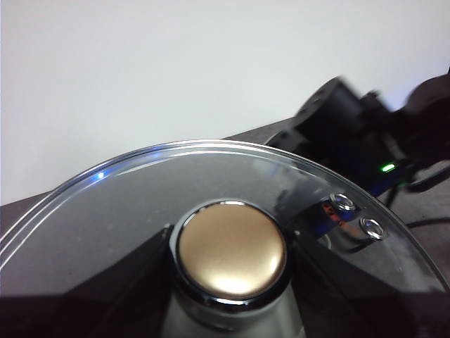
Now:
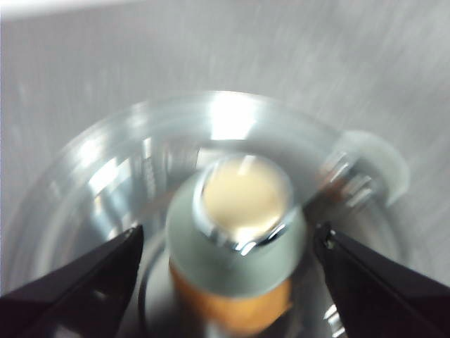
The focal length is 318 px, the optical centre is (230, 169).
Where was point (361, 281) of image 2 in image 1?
on the gripper
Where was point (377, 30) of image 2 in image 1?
hidden
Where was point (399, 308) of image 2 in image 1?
on the gripper
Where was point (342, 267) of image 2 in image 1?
on the gripper
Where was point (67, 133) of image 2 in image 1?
hidden
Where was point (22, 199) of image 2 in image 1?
hidden
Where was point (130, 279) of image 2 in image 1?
on the gripper
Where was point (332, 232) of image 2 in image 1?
on the gripper
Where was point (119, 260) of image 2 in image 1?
on the gripper
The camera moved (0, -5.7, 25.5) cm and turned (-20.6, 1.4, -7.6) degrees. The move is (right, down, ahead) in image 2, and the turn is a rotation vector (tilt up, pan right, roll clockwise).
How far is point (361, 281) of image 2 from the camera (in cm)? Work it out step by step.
In image 1: it moves with the camera, so can't triangulate
Estimated depth ≈ 9.6 cm
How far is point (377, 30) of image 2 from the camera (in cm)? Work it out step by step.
In image 1: hidden, so can't triangulate
Estimated depth ≈ 58.4 cm
